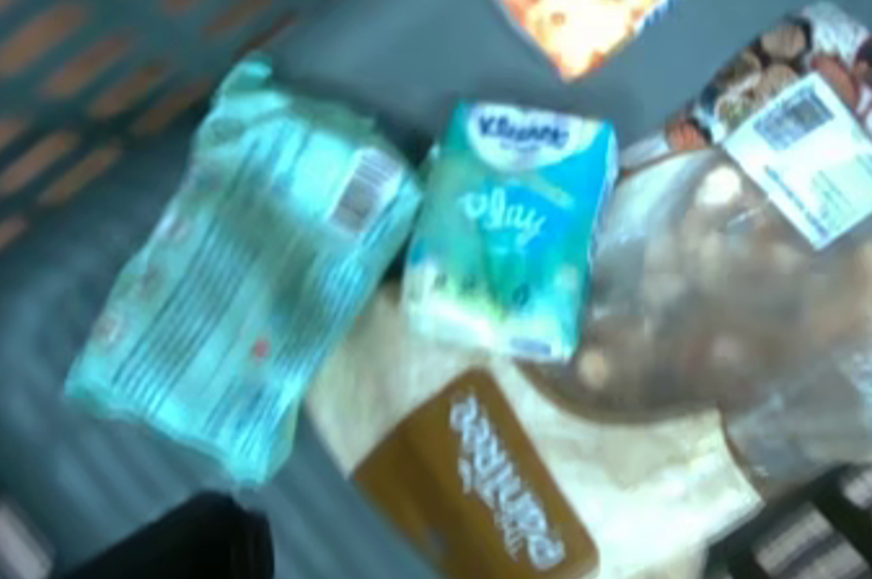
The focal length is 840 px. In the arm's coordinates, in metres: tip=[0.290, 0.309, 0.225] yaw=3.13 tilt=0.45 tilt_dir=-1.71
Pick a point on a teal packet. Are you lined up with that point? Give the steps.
Teal packet: pixel (241, 290)
Going straight down, the gripper lands at: (527, 353)
Gap right in the picture ~ -0.089 m
Gap up in the picture ~ 0.017 m
Picture right, in the arm's axes = (cos(yaw), sin(yaw)) = (cos(3.13), sin(3.13)) = (-1.000, 0.012)
Picture up, in the arm's axes = (-sin(yaw), cos(yaw)) = (-0.012, -1.000)
Move = gap right * picture right + gap up * picture up = -0.089 * (-1.000, 0.012) + 0.017 * (-0.012, -1.000) = (0.089, -0.018) m
Goal = tip + move = (0.290, 0.309) + (0.089, -0.018) = (0.379, 0.291) m
Distance to move = sqrt(0.089**2 + (-0.018)**2) = 0.091 m
Lined up (within 0.02 m)? 0.091 >= 0.02, so no
